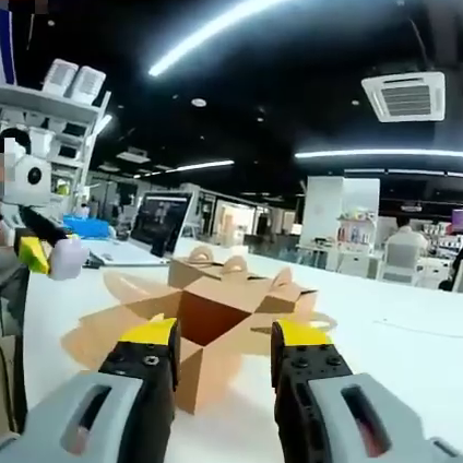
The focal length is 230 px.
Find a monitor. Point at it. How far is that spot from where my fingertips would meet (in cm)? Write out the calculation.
Where the fingertips would meet: pixel (244, 308), depth: about 12.8 cm
Monitor: pixel (163, 212), depth: about 86.3 cm
Ahead = object depth - fingertip depth = 86.3 - 12.8 = 73.5 cm
Right of the fingertips: about -25.1 cm
Down from the fingertips: about -6.4 cm
Straight-line distance = sqrt(ahead^2 + right^2 + down^2) = sqrt(73.5^2 + (-25.1)^2 + (-6.4)^2) = 77.9 cm
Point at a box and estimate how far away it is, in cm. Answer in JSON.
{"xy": [226, 311], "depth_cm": 24.1}
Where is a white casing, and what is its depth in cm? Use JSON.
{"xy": [396, 98], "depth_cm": 168.3}
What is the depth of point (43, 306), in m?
0.254
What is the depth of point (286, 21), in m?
1.430
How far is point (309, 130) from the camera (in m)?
3.374
